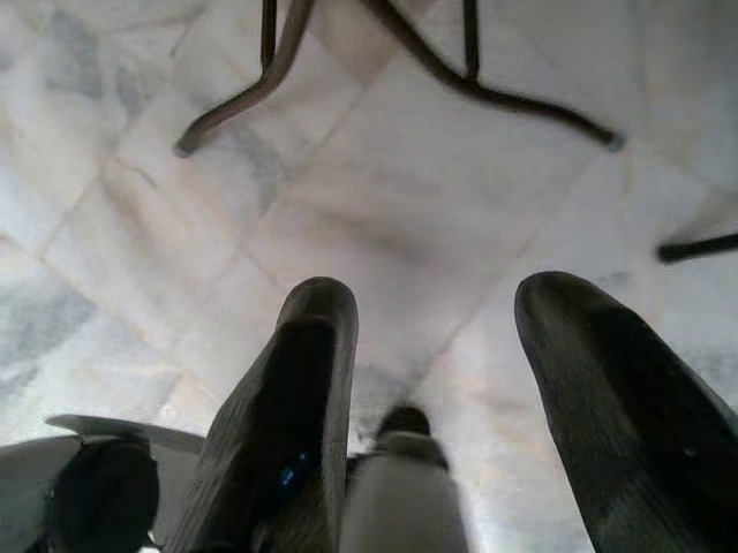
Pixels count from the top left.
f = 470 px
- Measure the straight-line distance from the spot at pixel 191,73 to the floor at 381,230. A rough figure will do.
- around 41 centimeters
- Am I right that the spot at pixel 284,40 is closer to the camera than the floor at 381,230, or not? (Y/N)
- Y
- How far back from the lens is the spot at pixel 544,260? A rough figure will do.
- around 63 centimeters
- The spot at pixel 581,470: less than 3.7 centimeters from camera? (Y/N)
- N
